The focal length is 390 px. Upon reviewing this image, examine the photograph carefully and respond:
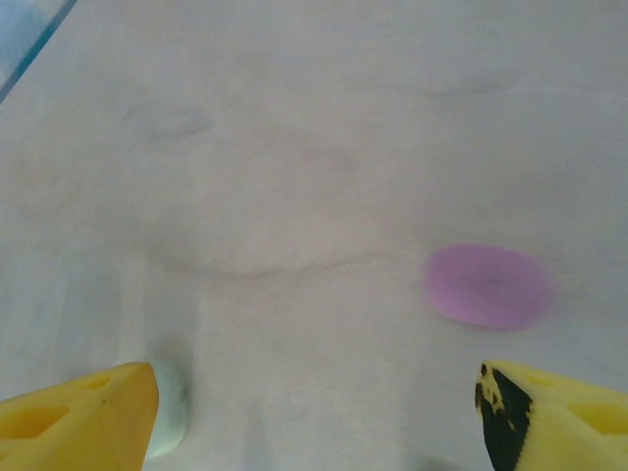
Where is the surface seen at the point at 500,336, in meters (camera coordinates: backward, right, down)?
(-0.204, 0.102, 0.053)

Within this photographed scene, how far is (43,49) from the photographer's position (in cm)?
48.8

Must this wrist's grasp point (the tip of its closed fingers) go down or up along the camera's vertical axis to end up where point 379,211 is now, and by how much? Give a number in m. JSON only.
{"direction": "up", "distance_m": 0.052}

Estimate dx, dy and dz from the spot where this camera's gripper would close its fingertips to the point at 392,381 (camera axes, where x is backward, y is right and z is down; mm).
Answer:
(-123, 45, 46)

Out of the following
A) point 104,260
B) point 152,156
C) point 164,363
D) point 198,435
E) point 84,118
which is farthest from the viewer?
point 84,118

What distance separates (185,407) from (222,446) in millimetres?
37

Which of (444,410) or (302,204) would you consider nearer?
(444,410)

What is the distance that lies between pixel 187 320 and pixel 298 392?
0.099m

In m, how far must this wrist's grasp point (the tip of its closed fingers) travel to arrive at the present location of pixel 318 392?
0.148

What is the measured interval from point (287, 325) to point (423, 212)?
11.3 centimetres

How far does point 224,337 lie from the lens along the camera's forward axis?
263 millimetres

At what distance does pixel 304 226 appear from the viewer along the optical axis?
269 mm

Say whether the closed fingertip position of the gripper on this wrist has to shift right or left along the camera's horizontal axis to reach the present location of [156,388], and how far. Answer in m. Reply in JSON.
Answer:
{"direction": "left", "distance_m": 0.039}

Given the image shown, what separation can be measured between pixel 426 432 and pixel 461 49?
25.0cm

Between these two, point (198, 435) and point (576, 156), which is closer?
point (576, 156)

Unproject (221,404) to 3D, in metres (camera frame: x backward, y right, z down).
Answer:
(-0.247, -0.057, 0.108)

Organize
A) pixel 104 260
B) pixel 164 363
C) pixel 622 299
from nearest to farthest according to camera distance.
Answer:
pixel 622 299 < pixel 164 363 < pixel 104 260

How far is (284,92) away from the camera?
1.039ft

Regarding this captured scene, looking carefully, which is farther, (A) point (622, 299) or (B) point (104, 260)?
(B) point (104, 260)

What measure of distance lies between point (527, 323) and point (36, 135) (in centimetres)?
50.1

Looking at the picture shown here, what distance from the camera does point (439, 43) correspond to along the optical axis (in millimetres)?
279

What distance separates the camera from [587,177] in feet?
0.705

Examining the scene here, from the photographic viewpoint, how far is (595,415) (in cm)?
6.9

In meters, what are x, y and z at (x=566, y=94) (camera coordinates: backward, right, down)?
(-0.234, 0.158, -0.087)

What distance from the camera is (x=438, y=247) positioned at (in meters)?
0.231

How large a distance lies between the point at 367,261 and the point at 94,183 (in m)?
0.278

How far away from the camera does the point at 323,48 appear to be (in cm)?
31.8
